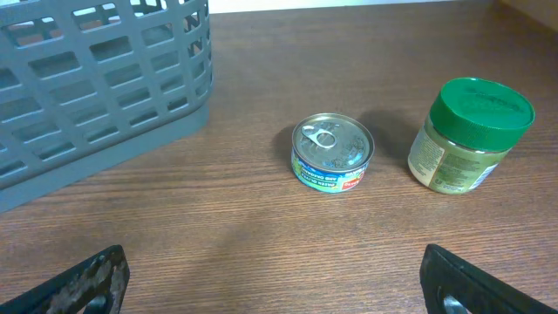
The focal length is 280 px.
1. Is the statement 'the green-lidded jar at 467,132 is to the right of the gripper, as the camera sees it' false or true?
True
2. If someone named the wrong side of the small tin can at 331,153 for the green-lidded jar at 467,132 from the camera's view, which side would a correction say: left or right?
Right
